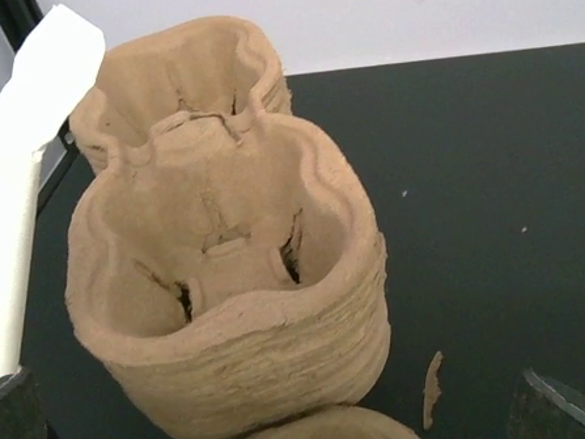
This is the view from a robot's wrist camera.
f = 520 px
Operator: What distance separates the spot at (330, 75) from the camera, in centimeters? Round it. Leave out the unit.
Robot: 49
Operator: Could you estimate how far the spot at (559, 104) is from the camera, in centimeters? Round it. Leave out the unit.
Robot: 40
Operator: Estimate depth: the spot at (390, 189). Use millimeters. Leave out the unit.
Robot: 351
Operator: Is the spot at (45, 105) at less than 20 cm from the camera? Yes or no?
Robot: yes
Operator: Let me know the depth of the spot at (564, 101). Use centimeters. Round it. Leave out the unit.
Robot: 40
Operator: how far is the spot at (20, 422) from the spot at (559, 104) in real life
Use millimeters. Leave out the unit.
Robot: 415
